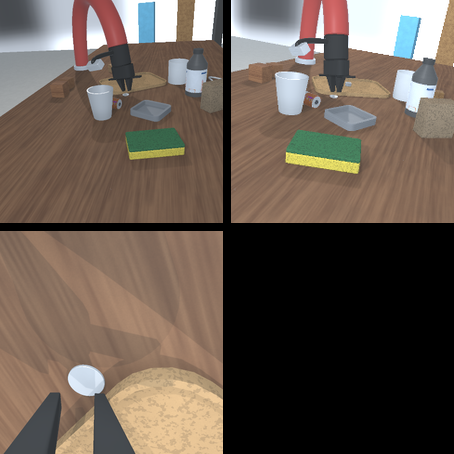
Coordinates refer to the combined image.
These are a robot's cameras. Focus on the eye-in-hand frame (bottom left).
- the surface at (120, 364) depth estimate: 5.7 inches
- the coin at (86, 380) depth estimate: 6.0 inches
- the surface at (156, 368) depth estimate: 5.5 inches
- the surface at (102, 265) depth estimate: 4.6 inches
- the surface at (23, 262) depth estimate: 4.8 inches
- the surface at (46, 357) depth estimate: 5.9 inches
- the surface at (23, 262) to the coin at (86, 380) dist: 2.9 inches
- measured depth of the surface at (29, 313): 5.4 inches
